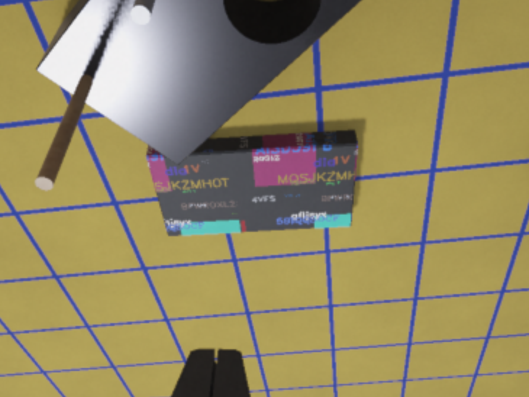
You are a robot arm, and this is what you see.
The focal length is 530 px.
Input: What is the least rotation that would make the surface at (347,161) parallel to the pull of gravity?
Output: 89 degrees
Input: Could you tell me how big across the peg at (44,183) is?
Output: 0.2 inches
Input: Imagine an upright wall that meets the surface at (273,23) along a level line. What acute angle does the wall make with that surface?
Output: 0 degrees
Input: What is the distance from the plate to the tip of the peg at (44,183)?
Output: 2.0 inches
